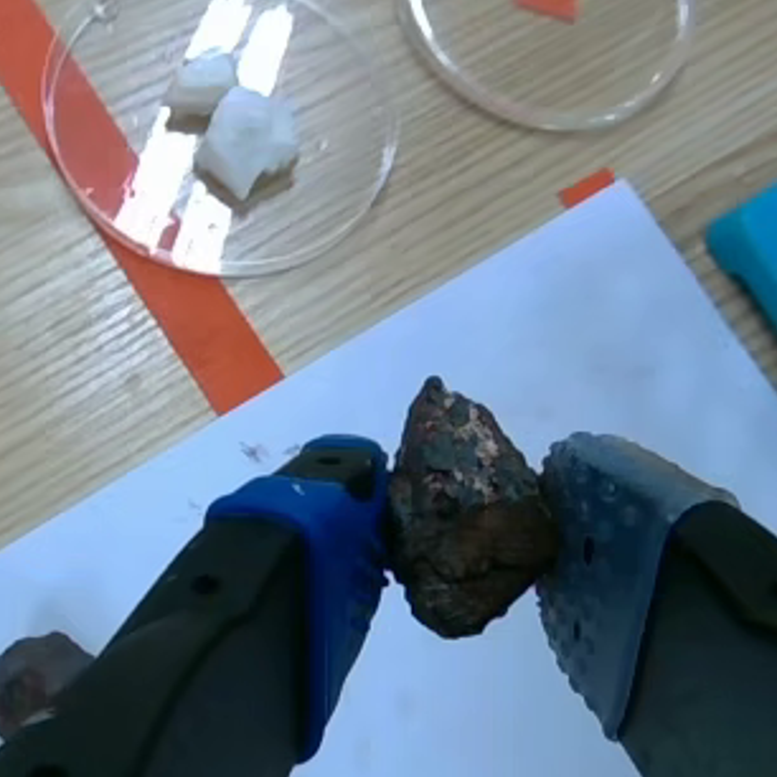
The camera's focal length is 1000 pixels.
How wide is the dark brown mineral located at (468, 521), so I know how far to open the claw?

The dark brown mineral located at (468, 521): about 0.022 m.

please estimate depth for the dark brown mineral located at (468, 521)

0.133 m from the camera.

